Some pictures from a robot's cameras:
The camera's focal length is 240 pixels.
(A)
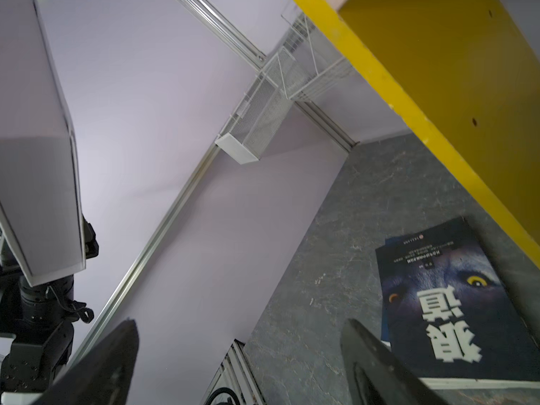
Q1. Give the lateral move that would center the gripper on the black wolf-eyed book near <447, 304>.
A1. 29.8 centimeters to the right

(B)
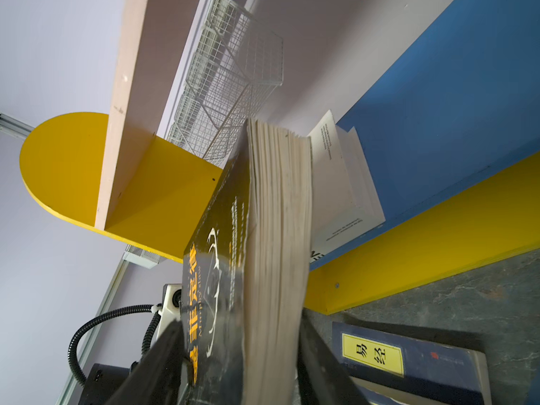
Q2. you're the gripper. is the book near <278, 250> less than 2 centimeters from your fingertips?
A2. Nope

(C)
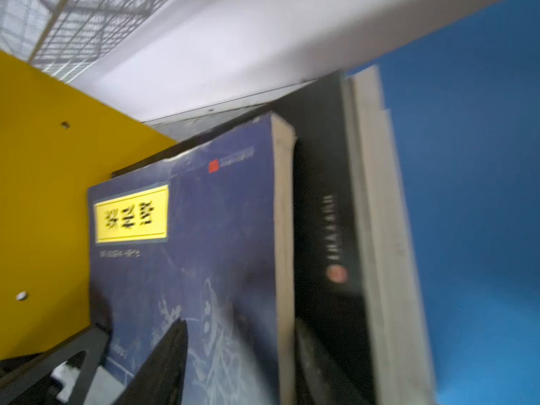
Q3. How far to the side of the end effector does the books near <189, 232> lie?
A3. 2.3 centimeters to the left

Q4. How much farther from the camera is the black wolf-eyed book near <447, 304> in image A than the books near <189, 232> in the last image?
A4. 22.0 centimeters

